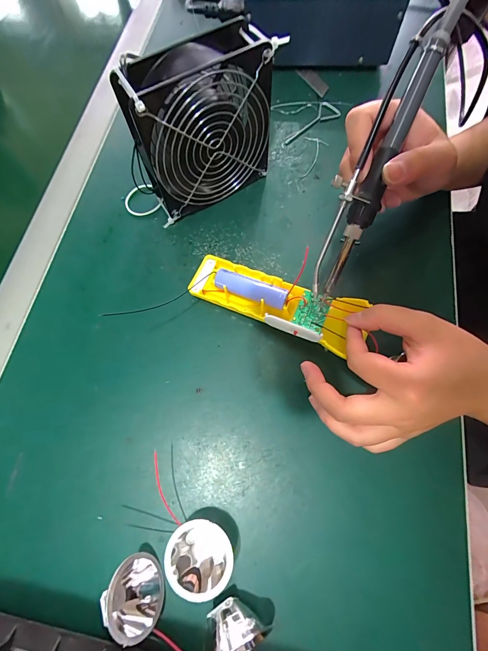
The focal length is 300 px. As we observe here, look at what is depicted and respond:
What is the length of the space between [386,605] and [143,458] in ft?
0.686

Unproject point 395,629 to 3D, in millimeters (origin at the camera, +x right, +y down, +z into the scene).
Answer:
(105, 210, 200)

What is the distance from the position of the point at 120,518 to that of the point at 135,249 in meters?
0.245

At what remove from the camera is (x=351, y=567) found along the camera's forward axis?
219mm

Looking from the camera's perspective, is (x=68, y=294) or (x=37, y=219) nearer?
(x=68, y=294)

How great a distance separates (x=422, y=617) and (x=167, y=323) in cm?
29.6

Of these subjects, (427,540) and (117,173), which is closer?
(427,540)

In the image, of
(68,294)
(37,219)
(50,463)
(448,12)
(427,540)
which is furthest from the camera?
(37,219)

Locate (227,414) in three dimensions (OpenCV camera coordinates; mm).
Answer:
(-15, 77, 253)

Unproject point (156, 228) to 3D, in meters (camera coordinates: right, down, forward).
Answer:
(-0.094, -0.104, 0.317)

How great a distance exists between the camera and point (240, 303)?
0.901ft

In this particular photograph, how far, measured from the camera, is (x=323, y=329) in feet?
0.802

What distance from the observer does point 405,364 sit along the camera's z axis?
0.651ft

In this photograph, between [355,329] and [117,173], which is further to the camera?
[117,173]

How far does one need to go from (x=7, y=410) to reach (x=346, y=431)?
28.6 centimetres

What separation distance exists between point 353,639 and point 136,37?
72.2 centimetres

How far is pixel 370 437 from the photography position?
0.209 m

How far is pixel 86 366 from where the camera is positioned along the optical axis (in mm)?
273

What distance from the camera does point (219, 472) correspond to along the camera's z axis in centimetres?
23.8

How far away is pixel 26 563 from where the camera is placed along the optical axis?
0.704 ft

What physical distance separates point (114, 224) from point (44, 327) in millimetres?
128

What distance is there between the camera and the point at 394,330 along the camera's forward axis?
21.7cm

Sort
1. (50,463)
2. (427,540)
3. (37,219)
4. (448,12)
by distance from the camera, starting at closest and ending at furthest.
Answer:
(448,12) → (427,540) → (50,463) → (37,219)
